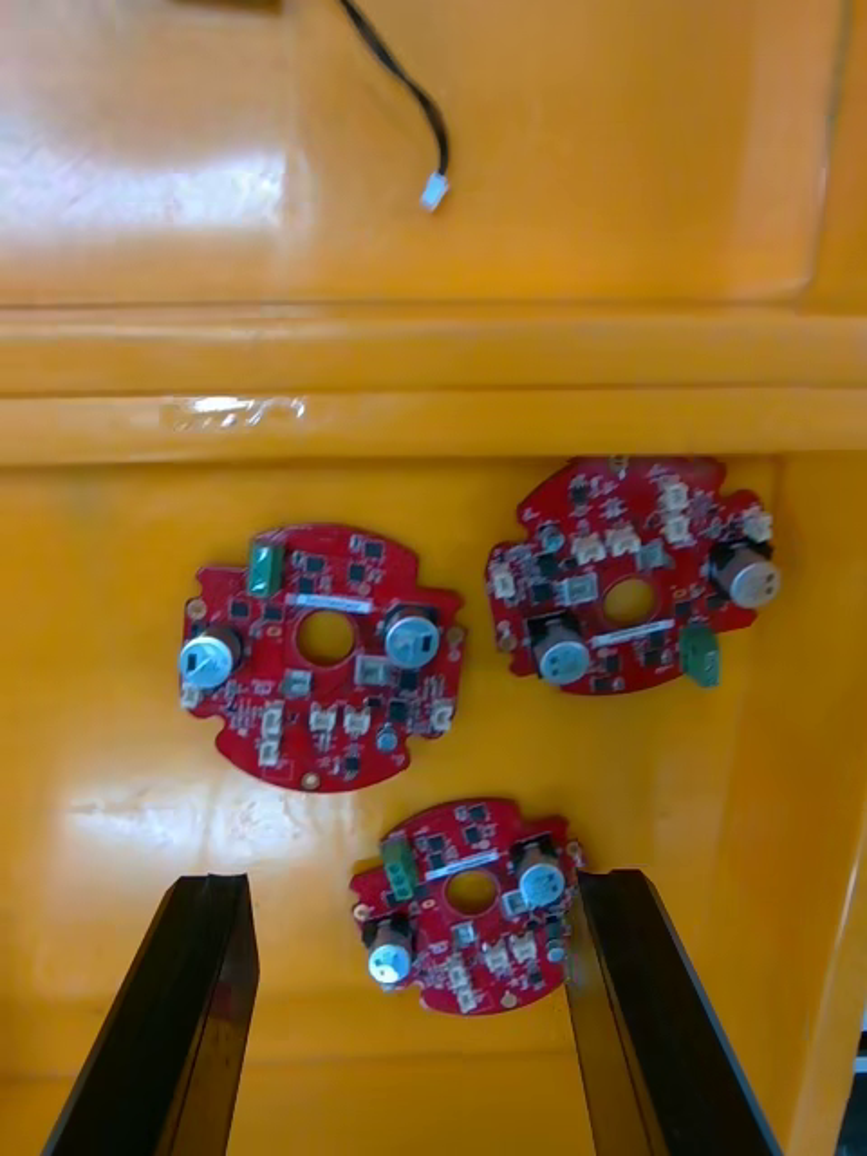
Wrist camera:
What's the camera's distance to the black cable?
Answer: Approx. 19 cm
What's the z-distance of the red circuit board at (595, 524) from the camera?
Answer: Approx. 22 cm
